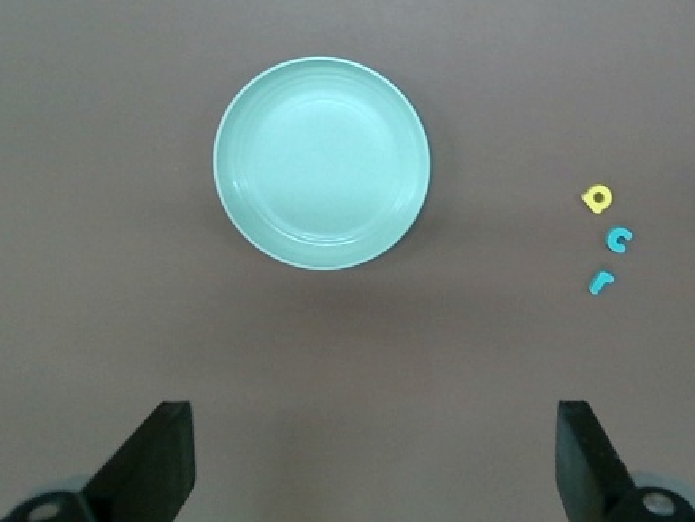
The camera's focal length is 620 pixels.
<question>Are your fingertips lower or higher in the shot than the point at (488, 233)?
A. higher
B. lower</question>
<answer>B</answer>
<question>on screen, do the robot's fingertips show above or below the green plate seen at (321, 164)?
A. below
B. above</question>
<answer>A</answer>
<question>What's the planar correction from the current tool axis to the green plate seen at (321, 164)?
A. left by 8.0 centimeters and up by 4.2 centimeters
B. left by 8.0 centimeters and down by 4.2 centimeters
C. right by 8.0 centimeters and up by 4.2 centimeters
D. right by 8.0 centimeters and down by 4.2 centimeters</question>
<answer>A</answer>
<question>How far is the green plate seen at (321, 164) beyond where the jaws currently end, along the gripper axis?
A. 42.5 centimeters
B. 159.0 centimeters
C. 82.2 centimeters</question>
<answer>A</answer>
